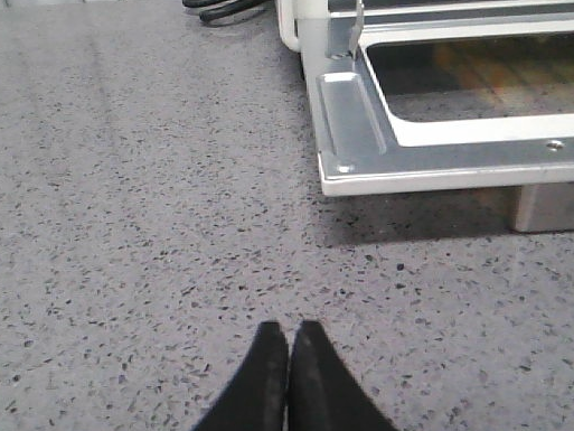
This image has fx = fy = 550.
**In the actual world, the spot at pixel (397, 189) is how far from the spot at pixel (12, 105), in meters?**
0.273 m.

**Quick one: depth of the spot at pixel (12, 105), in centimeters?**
35.3 cm.

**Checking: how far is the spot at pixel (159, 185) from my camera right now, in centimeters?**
26.2 cm.

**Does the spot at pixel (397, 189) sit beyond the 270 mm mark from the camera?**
No.

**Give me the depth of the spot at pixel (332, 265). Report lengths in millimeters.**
206 mm.

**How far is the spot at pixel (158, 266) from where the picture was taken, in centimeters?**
21.4 cm.

